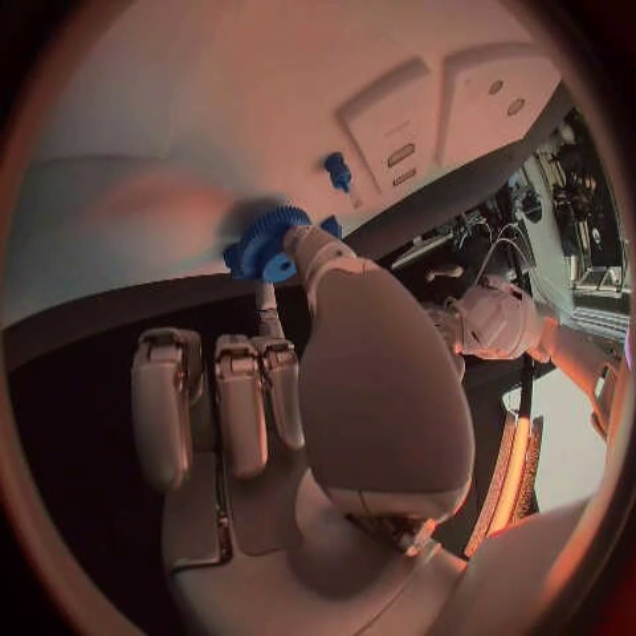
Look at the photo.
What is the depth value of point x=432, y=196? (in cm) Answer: 21.7
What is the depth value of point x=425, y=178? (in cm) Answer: 15.1
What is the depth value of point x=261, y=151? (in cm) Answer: 7.5
